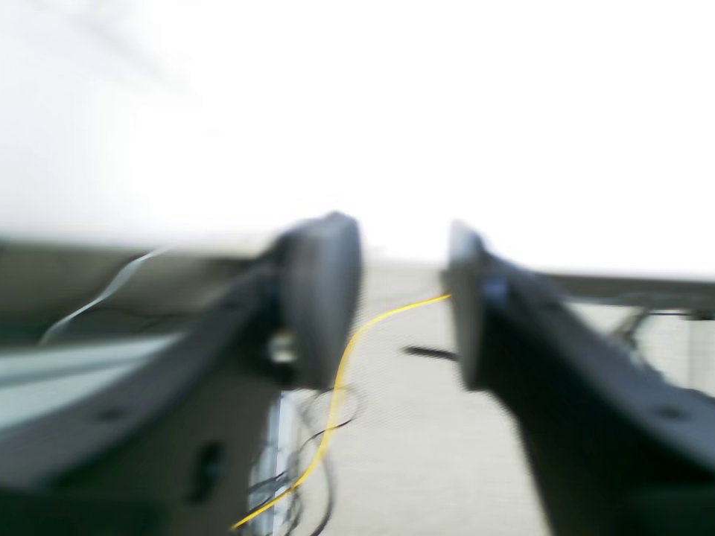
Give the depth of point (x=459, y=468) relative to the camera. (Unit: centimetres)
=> 75.6 centimeters.
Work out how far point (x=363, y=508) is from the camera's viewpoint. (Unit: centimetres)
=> 75.2 centimeters.
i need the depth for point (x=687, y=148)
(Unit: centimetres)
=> 14.5 centimeters.
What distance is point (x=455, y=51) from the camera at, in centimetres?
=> 15.6 centimeters.
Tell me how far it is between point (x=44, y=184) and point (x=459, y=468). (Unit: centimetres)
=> 78.3 centimeters.
